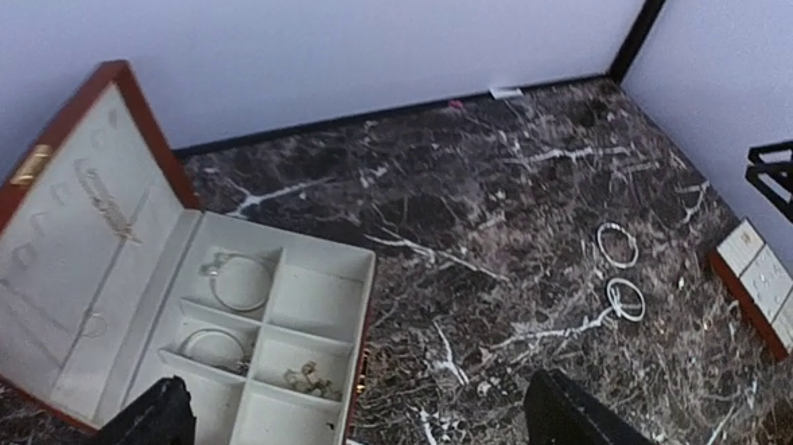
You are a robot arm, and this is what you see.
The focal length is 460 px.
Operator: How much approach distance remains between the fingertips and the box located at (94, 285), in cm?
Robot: around 16.8 centimetres
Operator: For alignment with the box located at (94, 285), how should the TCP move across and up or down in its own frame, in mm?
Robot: 190 millimetres to the left, 117 millimetres down
